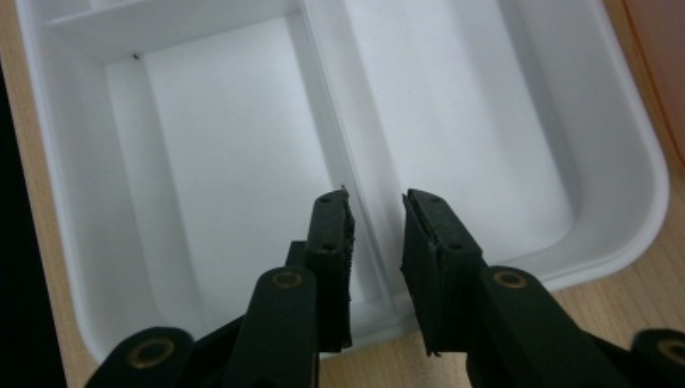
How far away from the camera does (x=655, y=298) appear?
0.390ft

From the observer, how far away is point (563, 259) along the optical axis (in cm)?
8.9

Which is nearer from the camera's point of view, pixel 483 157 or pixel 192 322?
pixel 192 322

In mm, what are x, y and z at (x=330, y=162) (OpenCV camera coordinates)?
(-4, -10, 121)

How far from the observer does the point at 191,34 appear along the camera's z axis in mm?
133

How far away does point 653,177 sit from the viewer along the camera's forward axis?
0.10 meters

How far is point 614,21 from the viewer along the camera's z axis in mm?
129

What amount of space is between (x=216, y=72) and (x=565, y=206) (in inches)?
5.09

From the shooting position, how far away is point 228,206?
12.3 centimetres

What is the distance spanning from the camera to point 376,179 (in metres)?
0.11

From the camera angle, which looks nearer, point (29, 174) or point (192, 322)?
point (192, 322)

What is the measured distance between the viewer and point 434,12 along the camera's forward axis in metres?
0.13

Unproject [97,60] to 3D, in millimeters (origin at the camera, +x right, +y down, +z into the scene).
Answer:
(-78, -42, 118)

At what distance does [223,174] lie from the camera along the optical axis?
0.412 ft

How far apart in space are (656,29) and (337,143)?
0.353 feet

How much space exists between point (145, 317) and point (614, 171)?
0.14 m

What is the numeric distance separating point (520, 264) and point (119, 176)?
120mm

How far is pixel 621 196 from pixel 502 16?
0.239ft

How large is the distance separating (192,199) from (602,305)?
0.452 ft

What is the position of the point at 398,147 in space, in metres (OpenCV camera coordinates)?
(0.019, -0.016, 0.127)
